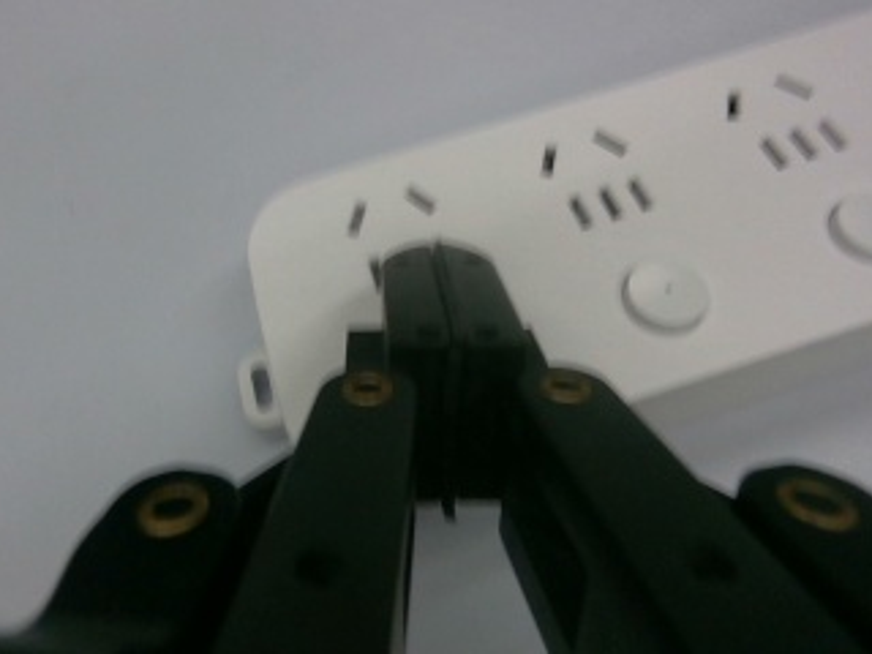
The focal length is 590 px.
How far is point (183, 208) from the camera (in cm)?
17.1
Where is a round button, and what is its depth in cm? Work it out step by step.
Pixel: (666, 292)
Edges: (624, 291), (708, 303)
Apparent size = sqrt((708 - 624)^2 + (303 - 291)^2) = 85 px
True size: about 1.5 cm
Distance = focal length * true size / apparent size = 590 * 1.5 / 85 = 10.4 cm
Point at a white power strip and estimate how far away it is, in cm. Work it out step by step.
Pixel: (715, 213)
Edges: (591, 98), (686, 414)
Apparent size = sqrt((686 - 591)^2 + (414 - 98)^2) = 330 px
True size: about 7.1 cm
Distance = focal length * true size / apparent size = 590 * 7.1 / 330 = 12.7 cm
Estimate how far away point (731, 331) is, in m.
0.105
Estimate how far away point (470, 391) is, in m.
0.082
